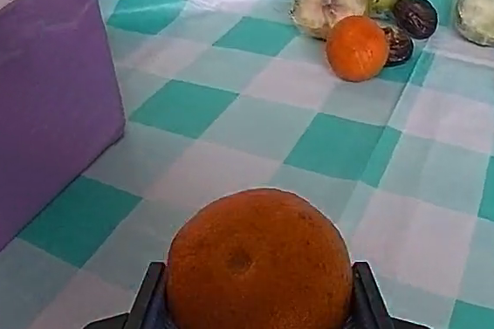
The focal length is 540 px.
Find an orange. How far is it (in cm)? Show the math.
Location: (256, 267)
Opposite edges: (167, 282), (351, 282)
Span in the image = 351 − 167 = 184 px
Actual span ≈ 3.7 cm
Depth = focal length × actual span / span in the image = 540 × 3.7 / 184 = 10.9 cm
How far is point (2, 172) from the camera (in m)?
0.246
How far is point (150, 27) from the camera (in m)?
0.464
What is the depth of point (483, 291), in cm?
23.0
